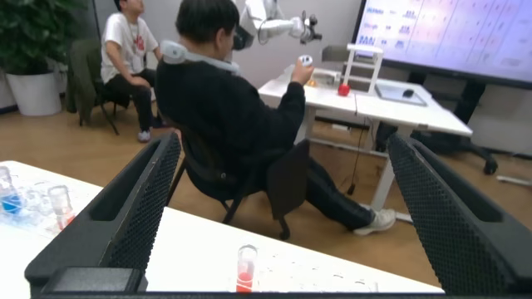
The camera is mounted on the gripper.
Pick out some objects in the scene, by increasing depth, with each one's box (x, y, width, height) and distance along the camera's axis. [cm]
- black chair: [163, 117, 146, 123], 113.1 cm
- red apple: [338, 84, 12, 12], 172.2 cm
- white plastic stand: [343, 44, 40, 51], 173.8 cm
- gray mouse pad: [376, 84, 51, 22], 189.4 cm
- large display screen: [354, 0, 178, 85], 226.1 cm
- green potted plant: [0, 0, 85, 115], 227.4 cm
- black chair: [69, 39, 62, 96], 234.0 cm
- white plant pot: [7, 73, 55, 43], 262.0 cm
- black chair: [411, 131, 88, 44], 268.0 cm

